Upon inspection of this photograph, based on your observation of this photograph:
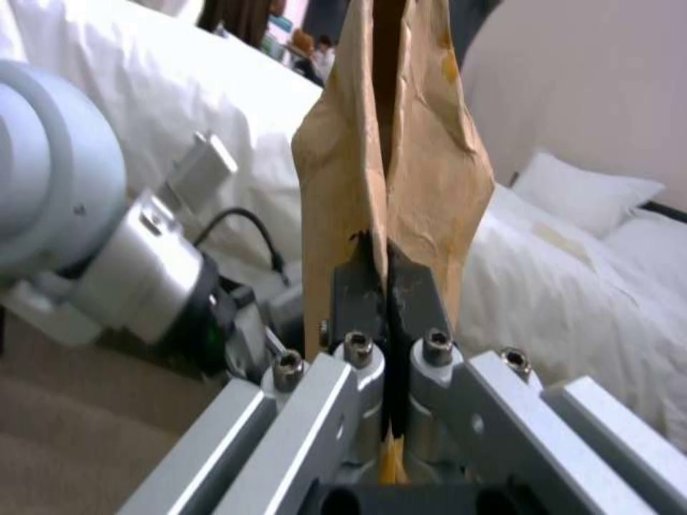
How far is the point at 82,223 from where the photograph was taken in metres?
0.21

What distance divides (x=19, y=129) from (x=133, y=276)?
0.278 ft

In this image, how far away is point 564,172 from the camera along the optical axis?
1.85 meters

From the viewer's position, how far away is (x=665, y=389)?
74.6cm

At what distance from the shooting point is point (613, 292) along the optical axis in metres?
0.78

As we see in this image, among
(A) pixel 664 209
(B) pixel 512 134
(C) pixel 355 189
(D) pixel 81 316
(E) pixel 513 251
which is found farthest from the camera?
(B) pixel 512 134

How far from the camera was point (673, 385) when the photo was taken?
0.74 meters

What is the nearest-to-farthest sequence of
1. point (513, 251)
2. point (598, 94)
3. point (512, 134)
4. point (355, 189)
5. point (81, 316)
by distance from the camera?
point (355, 189) → point (81, 316) → point (513, 251) → point (598, 94) → point (512, 134)

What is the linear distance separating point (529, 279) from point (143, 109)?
0.71 metres

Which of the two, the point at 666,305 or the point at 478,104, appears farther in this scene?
the point at 478,104

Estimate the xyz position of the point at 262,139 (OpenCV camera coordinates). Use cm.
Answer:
(-12.8, -14.1, 54.7)

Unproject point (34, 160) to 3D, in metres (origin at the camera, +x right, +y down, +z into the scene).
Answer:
(-0.171, -0.041, 0.192)

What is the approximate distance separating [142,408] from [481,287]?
720 mm

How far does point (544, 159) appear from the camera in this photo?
2.04 meters

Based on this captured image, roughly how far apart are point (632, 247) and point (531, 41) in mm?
1669

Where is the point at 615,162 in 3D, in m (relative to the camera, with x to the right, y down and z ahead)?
(1.398, -0.372, 1.778)

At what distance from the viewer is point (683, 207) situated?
57.43 inches

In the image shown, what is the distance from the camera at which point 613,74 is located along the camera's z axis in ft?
6.14

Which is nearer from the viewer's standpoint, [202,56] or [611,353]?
[202,56]

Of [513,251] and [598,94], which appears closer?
[513,251]

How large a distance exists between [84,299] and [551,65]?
274.7cm

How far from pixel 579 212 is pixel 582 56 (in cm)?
94.9

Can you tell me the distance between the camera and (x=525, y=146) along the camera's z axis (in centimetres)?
238.1
